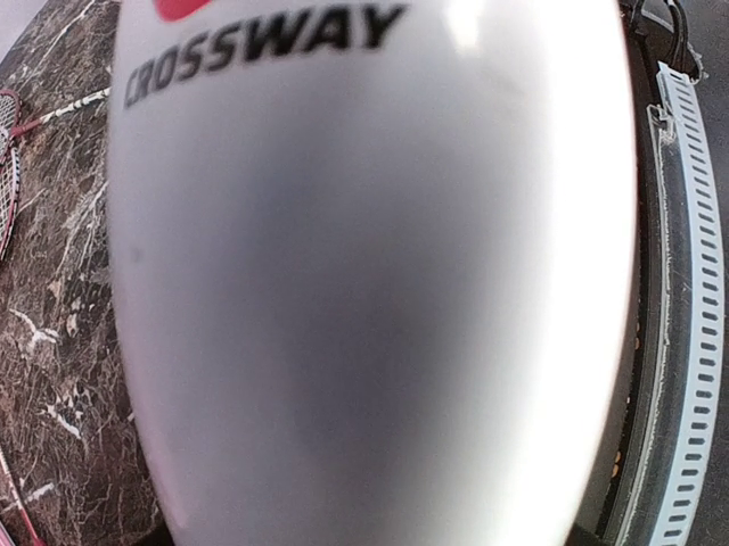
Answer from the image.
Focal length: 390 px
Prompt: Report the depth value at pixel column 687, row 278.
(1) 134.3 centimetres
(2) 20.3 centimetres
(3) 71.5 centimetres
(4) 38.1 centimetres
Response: (2)

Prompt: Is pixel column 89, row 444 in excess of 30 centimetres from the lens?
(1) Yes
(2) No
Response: (2)

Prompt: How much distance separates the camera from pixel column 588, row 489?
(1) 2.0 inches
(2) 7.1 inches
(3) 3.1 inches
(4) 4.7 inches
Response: (2)

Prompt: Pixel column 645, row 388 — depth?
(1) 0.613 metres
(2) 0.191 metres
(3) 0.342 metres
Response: (2)

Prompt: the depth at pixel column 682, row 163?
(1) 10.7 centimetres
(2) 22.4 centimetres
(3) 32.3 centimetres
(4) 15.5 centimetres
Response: (2)

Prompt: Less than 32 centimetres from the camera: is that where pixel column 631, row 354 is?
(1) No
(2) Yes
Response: (2)

